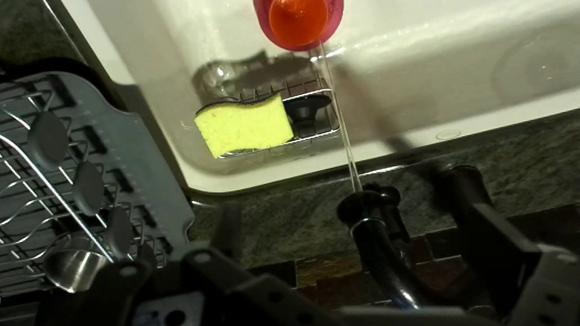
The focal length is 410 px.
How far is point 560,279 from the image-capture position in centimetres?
10.6

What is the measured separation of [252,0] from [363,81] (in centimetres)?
20.5

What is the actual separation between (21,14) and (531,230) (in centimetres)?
64.9

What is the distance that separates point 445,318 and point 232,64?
605 mm

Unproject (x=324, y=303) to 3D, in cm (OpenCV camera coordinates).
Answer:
(4.7, 19.5, 56.6)

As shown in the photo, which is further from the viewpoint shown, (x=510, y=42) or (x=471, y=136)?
(x=510, y=42)

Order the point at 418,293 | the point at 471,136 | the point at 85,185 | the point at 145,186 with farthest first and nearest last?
the point at 471,136 → the point at 145,186 → the point at 85,185 → the point at 418,293

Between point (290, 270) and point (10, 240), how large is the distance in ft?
1.270

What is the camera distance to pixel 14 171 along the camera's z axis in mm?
462

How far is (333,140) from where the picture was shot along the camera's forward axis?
574 millimetres

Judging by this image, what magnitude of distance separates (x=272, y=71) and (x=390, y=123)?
0.215m

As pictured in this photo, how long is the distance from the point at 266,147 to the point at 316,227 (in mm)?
136

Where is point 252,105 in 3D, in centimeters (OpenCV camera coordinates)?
(-4.8, -7.2, 52.5)

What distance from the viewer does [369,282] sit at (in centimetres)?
57.2

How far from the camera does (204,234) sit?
58.8 centimetres

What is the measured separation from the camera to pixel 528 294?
0.094 meters

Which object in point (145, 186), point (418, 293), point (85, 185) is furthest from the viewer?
point (145, 186)

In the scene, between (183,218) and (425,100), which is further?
(425,100)

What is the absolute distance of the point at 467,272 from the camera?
0.338 meters

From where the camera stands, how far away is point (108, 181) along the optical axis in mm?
487

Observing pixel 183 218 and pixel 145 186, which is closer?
pixel 145 186

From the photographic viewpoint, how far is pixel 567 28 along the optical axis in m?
0.619

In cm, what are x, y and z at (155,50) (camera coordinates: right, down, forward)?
(-17.8, -14.9, 54.4)
